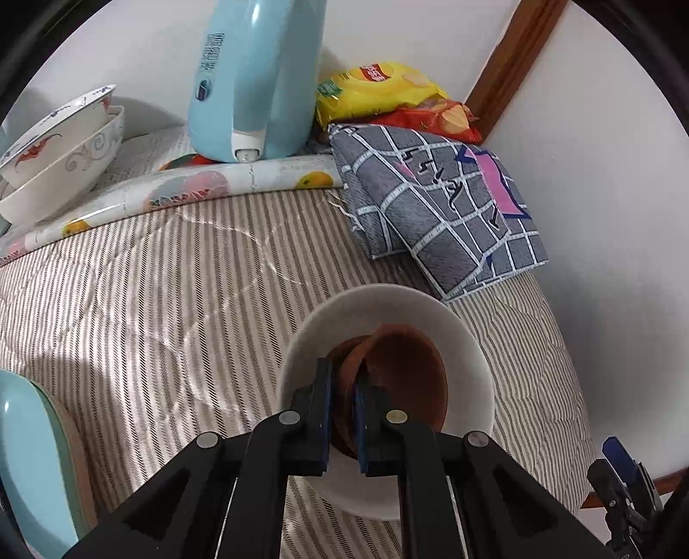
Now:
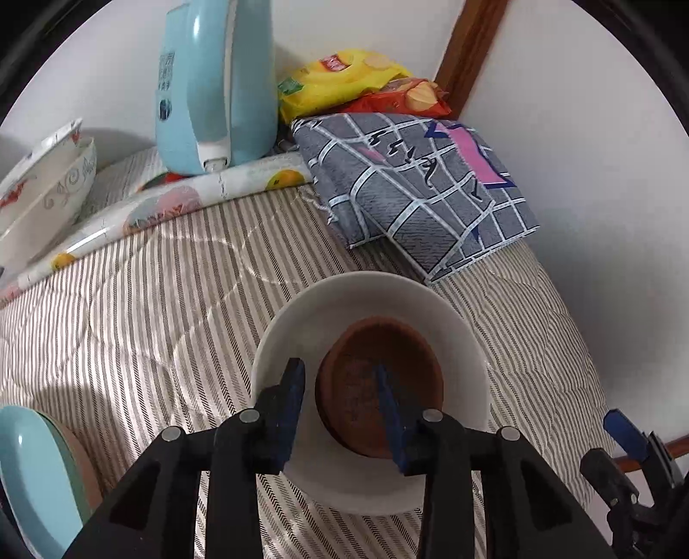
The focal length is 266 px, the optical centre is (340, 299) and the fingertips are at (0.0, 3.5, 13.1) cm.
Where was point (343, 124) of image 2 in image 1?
[380, 136]
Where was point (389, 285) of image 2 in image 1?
[412, 300]
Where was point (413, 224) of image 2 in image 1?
[438, 244]
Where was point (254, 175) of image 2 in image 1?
[286, 172]
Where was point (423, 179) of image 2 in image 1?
[447, 201]
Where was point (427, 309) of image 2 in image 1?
[444, 327]
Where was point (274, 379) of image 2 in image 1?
[306, 380]
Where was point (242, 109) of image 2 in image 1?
[281, 105]
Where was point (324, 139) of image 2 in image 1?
[361, 148]
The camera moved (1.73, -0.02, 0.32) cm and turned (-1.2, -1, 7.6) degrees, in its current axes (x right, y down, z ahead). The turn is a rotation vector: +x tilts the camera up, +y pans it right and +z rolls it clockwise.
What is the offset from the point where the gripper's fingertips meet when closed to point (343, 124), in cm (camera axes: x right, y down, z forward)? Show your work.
Same point in image 1: (380, 136)
Lens distortion: too large to triangulate
Depth by eye ~ 20.7 cm
Right of the camera ~ 0.3 cm
Down from the camera ~ -16.2 cm
From the fingertips = (right, down, depth) - fingertips = (0.3, -16.2, 20.7) - (0.0, 3.5, 13.1) = (0.3, -19.7, 7.6) cm
Between the fingers? no
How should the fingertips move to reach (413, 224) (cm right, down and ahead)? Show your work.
Same point in image 1: (438, 244)
Lens distortion: too large to triangulate
Depth by eye ~ 17.6 cm
Right of the camera ~ 5.1 cm
Down from the camera ~ -5.3 cm
From the fingertips = (right, down, depth) - fingertips = (5.1, -5.3, 17.6) - (0.0, 3.5, 13.1) = (5.1, -8.8, 4.5) cm
Between the fingers? no
